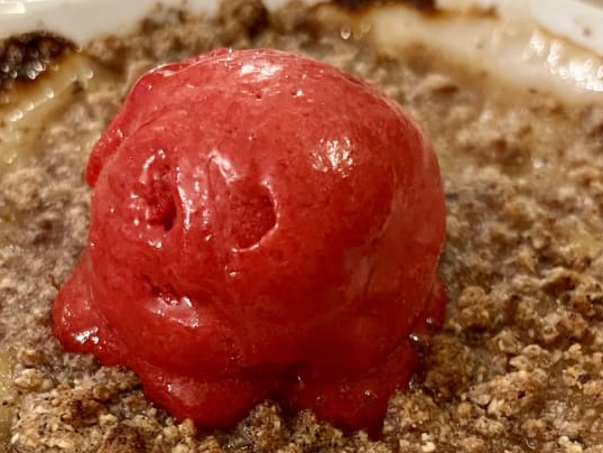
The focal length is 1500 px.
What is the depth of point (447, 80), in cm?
25.6
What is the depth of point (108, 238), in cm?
20.7
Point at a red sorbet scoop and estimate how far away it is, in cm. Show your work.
Pixel: (258, 240)
Edge pixels: (53, 320), (437, 168)
Size in pixels = sqrt((437 - 53)^2 + (320 - 168)^2) = 413 px
Physical size: about 5.6 cm
Depth = focal length * physical size / size in pixels = 1500 * 5.6 / 413 = 20.3 cm
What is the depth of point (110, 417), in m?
0.20
